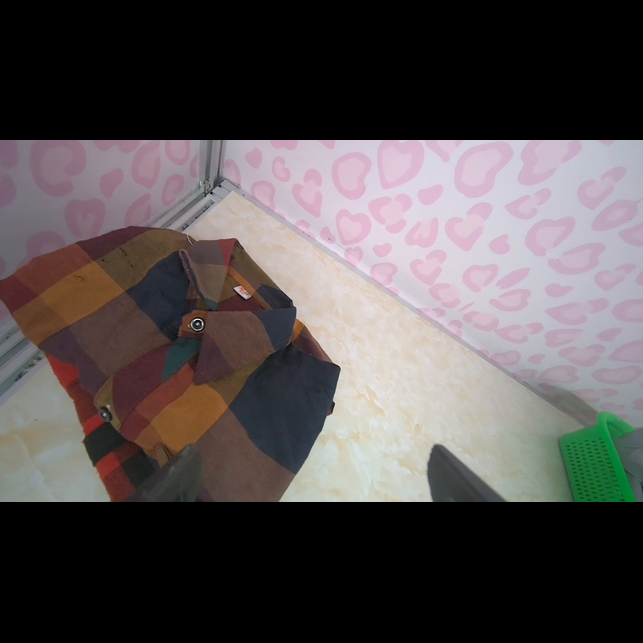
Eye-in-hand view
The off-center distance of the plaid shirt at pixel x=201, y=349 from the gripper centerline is 9.5 centimetres left.
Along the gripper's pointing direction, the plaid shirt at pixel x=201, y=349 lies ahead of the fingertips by 11.7 centimetres.
